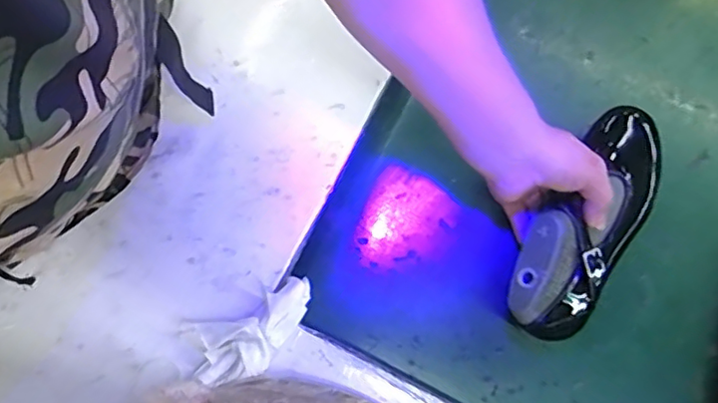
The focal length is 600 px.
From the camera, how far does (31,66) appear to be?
0.237m

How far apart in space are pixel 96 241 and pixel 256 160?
0.166 metres

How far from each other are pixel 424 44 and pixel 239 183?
258 mm

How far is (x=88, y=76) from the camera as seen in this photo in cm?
27.5

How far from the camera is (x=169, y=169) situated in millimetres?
565

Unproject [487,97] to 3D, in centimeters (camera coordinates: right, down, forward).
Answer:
(8.8, -7.1, 40.8)

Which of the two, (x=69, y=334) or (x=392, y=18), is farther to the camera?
(x=69, y=334)

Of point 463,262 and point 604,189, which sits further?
point 463,262

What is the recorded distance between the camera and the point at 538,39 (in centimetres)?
67.1

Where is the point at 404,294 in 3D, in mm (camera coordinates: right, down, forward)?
(45, 93, 592)

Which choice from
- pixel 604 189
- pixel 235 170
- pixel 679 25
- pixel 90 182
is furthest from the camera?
pixel 679 25

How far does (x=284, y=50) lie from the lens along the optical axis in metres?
0.593

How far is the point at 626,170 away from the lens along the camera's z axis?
0.538 metres

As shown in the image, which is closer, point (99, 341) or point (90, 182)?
point (90, 182)

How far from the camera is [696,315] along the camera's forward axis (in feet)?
1.946

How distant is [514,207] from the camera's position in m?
0.557

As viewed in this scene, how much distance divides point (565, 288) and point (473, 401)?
5.54 inches

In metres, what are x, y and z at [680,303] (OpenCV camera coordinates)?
(0.321, 0.102, 0.594)

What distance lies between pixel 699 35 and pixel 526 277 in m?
0.377

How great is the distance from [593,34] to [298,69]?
0.342 meters

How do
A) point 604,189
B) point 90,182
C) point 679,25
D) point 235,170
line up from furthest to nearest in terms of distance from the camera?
1. point 679,25
2. point 235,170
3. point 604,189
4. point 90,182

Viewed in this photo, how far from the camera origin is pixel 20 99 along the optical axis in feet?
0.779

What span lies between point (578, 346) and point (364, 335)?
0.694ft
